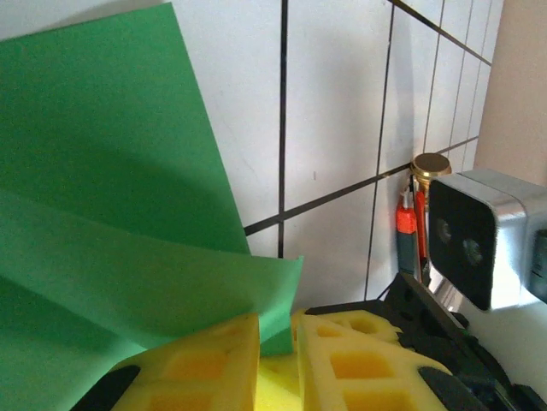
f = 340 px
Q: Any idea how far the spot at (438, 41) is from the red-handled screwdriver at pixel (409, 227)?
a) 3.6 inches b) 5.8 inches
A: b)
Q: Distance from camera: which is greater, the red-handled screwdriver at pixel (409, 227) or the spot at (223, 108)?
a) the spot at (223, 108) b) the red-handled screwdriver at pixel (409, 227)
A: b)
Q: Give me the depth of the spot at (85, 31).
a) 1.5 inches b) 2.7 inches
A: b)
Q: Which has the lower depth value, the spot at (365, 238) or the spot at (323, 387)?
a) the spot at (365, 238) b) the spot at (323, 387)
A: b)
Q: Is distance camera to the spot at (438, 41) smaller than 5 inches?
a) No b) Yes
A: a)
Q: Which of the spot at (429, 80) and the spot at (367, 180) is at the front, depth-wise?
a) the spot at (429, 80) b) the spot at (367, 180)
A: b)
